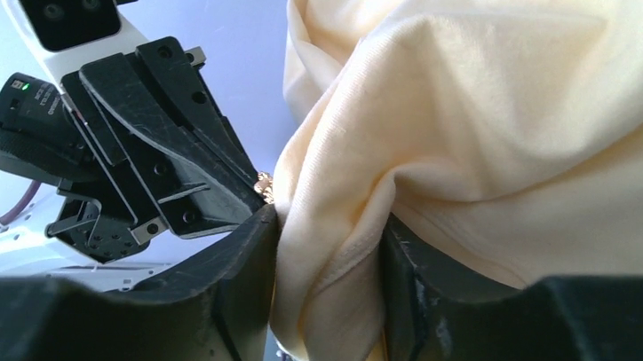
Q1. Relative to where the hand is now, is the garment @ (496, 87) left or right?
A1. right

